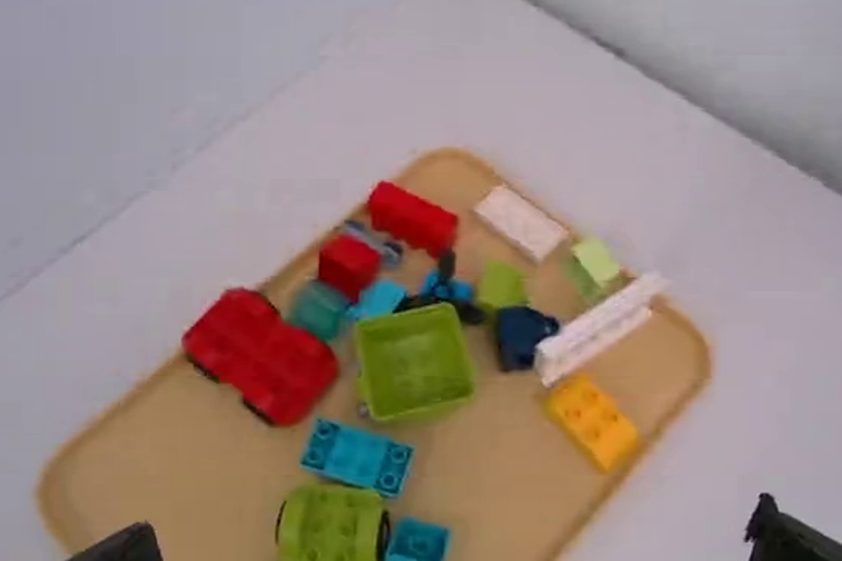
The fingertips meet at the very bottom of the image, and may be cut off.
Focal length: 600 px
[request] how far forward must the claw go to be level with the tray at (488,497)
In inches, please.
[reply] about 8.7in
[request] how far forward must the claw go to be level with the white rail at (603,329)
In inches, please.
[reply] about 10.7in
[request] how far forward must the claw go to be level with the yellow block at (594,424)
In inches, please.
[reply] about 9.4in
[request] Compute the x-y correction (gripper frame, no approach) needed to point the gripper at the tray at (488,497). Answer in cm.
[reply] right: 2.0cm, down: 18.3cm
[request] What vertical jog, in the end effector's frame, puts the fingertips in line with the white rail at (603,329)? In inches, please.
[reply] down: 3.6in
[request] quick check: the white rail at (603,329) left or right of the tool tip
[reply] right
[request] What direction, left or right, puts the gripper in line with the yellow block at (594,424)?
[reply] right
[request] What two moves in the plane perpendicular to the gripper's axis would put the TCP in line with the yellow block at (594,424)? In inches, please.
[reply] right: 3.4in, down: 5.6in
